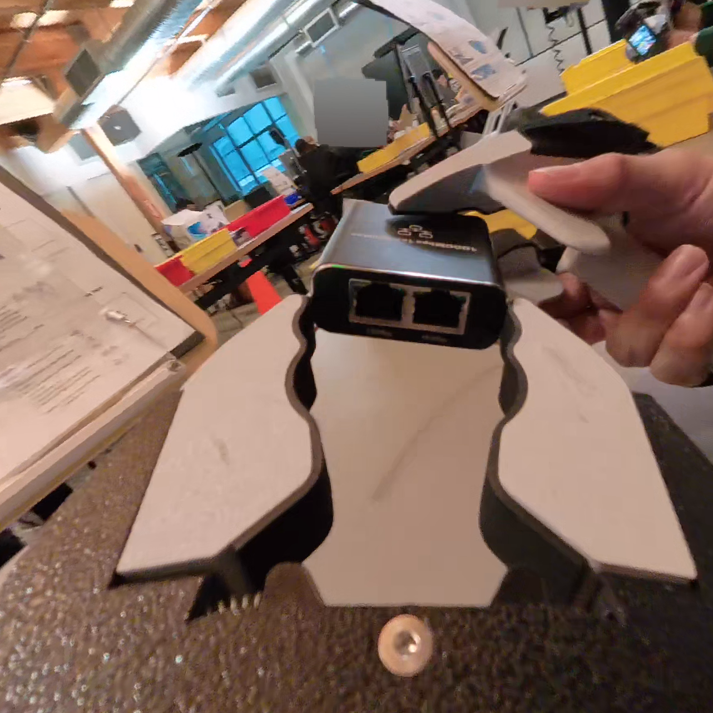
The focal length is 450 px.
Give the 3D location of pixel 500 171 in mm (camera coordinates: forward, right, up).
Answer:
(146, 51, 64)

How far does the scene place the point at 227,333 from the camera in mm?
4472

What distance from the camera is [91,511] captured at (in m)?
0.073

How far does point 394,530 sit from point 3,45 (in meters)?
6.591

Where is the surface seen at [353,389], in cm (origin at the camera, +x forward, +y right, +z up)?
(46.9, 0.2, -3.1)

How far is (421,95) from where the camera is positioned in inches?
90.40

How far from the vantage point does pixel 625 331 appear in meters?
0.164

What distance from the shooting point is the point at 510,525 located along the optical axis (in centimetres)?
7.0

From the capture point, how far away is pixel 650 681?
44 millimetres

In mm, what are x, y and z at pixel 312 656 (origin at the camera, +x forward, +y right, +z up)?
(51, -4, -32)

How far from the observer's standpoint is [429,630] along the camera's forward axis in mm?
51

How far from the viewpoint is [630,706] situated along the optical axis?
4.3 cm

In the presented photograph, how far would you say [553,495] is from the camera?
67mm

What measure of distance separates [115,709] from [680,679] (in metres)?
0.057

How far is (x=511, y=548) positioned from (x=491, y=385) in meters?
0.287
